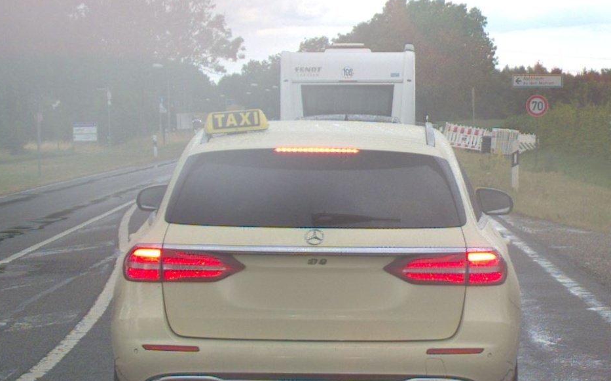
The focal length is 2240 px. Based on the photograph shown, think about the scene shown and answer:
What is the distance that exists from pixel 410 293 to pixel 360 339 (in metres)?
0.28

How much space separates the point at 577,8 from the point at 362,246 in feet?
175

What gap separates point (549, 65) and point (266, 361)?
53266 mm

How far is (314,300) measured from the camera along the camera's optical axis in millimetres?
9312

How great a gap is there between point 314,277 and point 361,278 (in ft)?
0.63

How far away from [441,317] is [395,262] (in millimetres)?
292

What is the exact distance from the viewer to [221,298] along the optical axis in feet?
30.4

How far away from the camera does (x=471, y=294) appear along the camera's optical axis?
30.1 ft

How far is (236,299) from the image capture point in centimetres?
929

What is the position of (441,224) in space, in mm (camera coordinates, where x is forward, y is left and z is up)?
(9282, -563, -141)

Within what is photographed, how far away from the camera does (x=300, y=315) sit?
30.3 feet

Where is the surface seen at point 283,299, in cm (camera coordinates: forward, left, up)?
(932, 9, -45)

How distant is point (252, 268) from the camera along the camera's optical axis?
9.28m

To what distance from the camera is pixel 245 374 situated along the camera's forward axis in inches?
362

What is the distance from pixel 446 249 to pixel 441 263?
10 cm

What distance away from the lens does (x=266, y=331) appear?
365 inches

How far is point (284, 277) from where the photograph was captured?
9.31 meters

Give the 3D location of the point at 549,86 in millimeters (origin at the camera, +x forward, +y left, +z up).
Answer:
(61865, -6751, 2864)
